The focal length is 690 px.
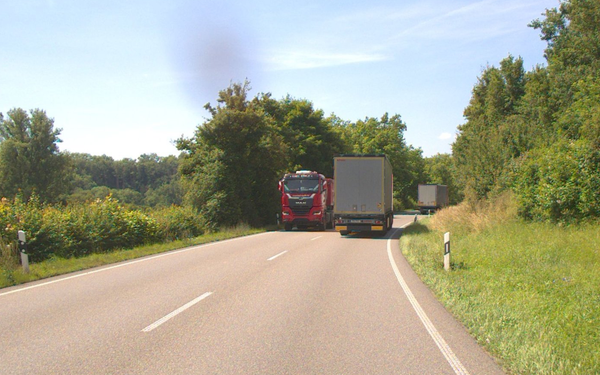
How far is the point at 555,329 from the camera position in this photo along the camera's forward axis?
7.53 meters

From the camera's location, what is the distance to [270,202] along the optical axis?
53.6 metres

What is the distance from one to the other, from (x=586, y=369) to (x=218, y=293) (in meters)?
7.67

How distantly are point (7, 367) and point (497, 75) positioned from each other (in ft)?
210

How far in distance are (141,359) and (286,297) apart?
4.97 m

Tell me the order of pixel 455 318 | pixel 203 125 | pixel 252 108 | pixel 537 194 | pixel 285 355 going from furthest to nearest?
1. pixel 252 108
2. pixel 203 125
3. pixel 537 194
4. pixel 455 318
5. pixel 285 355

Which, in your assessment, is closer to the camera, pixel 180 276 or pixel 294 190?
pixel 180 276

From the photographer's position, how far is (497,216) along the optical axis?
25950mm

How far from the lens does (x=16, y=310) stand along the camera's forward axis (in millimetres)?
10618

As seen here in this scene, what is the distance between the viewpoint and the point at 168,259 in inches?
807

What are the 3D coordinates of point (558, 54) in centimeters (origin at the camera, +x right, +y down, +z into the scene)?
(1553, -761, 4102)

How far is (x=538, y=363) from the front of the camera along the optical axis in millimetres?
6379

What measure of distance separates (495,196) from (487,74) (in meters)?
41.3

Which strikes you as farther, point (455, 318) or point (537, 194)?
point (537, 194)

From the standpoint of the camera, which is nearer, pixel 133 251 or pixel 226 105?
pixel 133 251

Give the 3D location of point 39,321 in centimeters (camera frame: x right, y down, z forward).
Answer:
(-351, 172, 958)

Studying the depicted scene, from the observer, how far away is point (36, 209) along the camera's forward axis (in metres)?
20.7

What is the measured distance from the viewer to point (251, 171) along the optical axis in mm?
46530

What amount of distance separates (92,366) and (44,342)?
1.52 m

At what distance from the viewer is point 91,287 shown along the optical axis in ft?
45.2

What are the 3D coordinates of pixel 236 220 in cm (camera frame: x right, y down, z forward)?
(-399, 195, 4371)

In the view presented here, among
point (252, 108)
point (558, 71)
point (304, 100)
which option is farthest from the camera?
point (304, 100)

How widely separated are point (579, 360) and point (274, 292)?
7064mm
